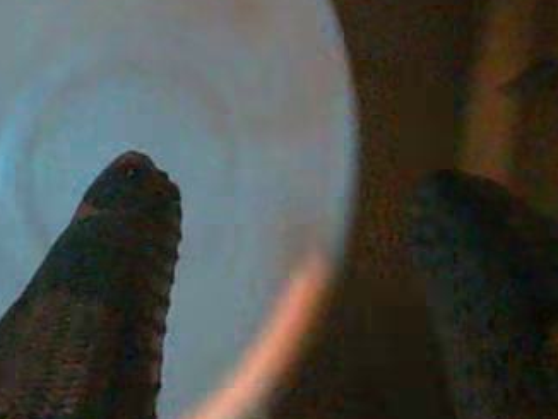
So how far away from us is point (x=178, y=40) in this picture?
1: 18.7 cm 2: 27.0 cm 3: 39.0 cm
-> 1
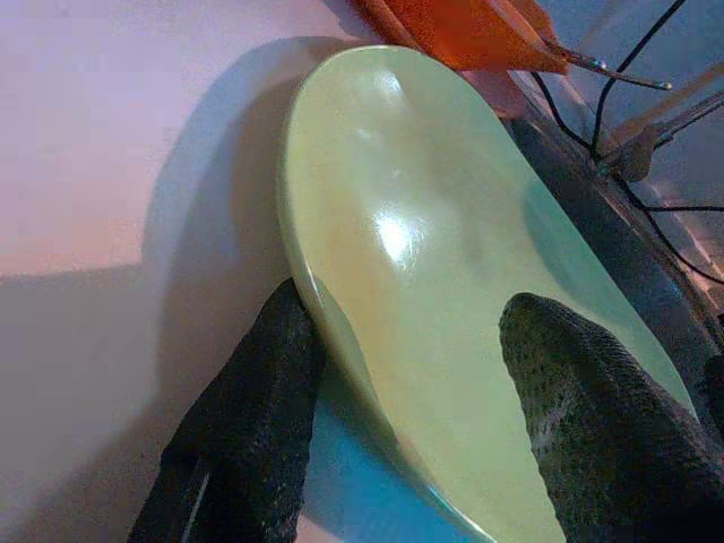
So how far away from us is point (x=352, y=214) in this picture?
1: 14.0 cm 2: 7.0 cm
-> 1
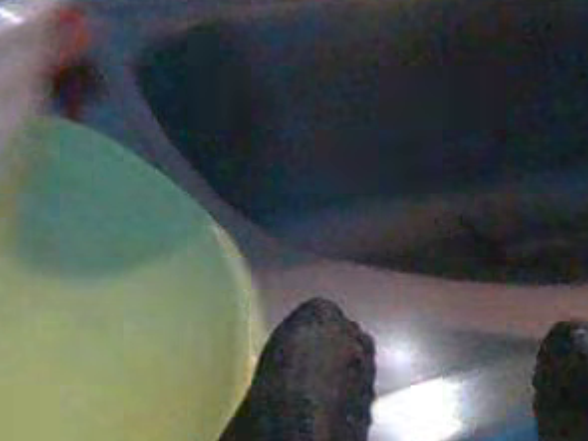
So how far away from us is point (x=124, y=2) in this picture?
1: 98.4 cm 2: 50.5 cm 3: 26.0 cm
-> 2
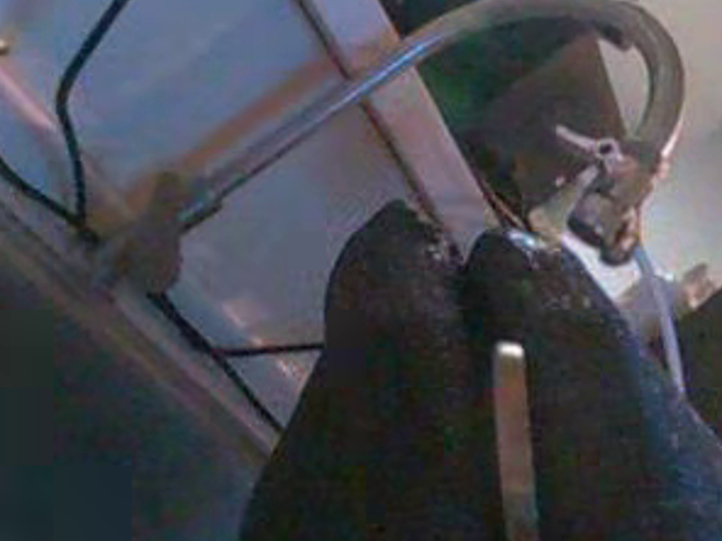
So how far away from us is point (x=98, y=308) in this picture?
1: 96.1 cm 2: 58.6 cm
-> 2
